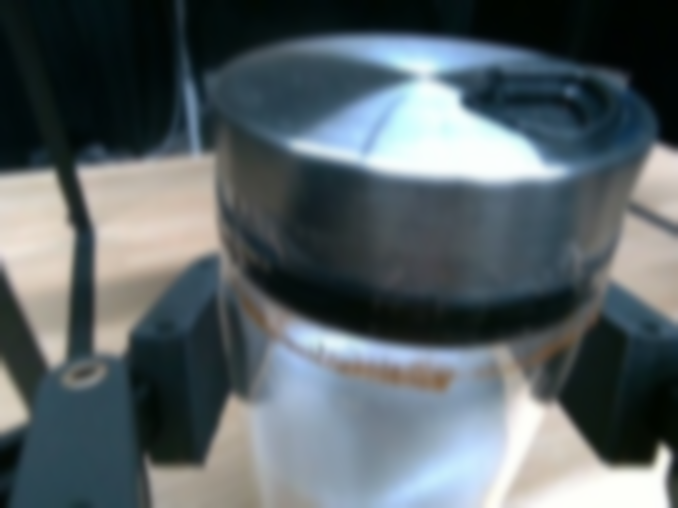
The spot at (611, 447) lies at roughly 3 inches from the camera.
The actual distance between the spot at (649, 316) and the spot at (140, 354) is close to 3 inches.
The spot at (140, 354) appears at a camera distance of 3 inches.
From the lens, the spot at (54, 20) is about 68 inches away.
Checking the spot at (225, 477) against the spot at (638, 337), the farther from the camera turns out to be the spot at (225, 477).
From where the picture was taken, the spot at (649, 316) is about 3 inches away.
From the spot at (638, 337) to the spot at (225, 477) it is 6 inches.
